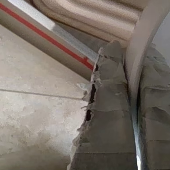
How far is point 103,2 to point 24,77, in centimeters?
43.5 centimeters.

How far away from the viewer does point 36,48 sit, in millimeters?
556 millimeters.

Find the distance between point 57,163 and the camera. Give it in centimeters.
73.7 centimeters.

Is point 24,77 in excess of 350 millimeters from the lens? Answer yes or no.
Yes.

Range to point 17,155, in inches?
27.7 inches.

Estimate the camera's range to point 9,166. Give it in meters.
0.704 meters.

